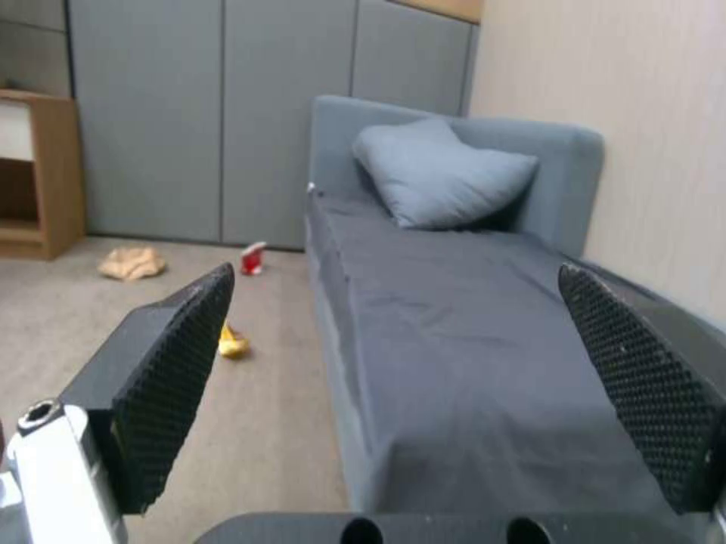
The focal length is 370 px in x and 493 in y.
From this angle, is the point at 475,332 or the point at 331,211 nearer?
the point at 475,332

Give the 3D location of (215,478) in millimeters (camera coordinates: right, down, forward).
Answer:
(-267, 281, 666)

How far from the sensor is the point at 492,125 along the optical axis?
1.37 metres

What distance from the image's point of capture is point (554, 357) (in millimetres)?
525

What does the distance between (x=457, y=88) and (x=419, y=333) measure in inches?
60.48

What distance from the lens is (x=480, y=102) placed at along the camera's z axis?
5.654 ft

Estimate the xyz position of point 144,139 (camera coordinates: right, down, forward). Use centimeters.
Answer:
(-93.9, -43.0, 158.5)

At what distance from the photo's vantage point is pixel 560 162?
1.06m

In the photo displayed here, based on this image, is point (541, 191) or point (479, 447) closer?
point (479, 447)

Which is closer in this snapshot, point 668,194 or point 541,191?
point 668,194

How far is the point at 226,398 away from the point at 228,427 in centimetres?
8.6

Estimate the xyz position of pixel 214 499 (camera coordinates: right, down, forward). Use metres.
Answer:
(-0.254, 0.294, 0.631)

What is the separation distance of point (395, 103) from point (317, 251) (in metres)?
0.97

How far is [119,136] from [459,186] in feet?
4.65

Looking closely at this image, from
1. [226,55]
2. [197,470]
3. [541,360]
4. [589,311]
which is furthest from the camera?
[226,55]

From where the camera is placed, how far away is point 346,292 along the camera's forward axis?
0.61 metres

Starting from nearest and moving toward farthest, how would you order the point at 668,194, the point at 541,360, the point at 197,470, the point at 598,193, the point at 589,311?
the point at 589,311 < the point at 541,360 < the point at 197,470 < the point at 668,194 < the point at 598,193

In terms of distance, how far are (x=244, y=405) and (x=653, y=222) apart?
105.3cm

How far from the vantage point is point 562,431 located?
1.395ft

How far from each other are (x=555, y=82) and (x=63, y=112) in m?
1.79

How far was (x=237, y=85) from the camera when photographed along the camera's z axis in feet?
5.29

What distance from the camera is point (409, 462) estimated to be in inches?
14.87

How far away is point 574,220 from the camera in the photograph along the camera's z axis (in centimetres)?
107.9
